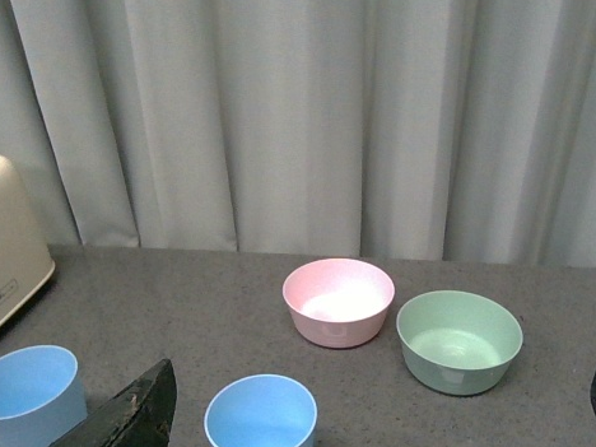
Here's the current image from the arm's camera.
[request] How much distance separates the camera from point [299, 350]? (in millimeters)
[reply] In this image, the depth of point [299, 350] is roughly 522 millimeters.
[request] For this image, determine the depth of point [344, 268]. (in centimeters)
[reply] Point [344, 268] is at a depth of 59.6 centimeters.
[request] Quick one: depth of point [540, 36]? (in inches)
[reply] Point [540, 36] lies at roughly 21.5 inches from the camera.
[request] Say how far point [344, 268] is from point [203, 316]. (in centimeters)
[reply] Straight-line distance, point [344, 268] to point [203, 316]: 17.3 centimeters.
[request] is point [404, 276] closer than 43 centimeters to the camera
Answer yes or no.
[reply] No
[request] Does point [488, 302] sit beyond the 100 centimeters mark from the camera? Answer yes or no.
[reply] No
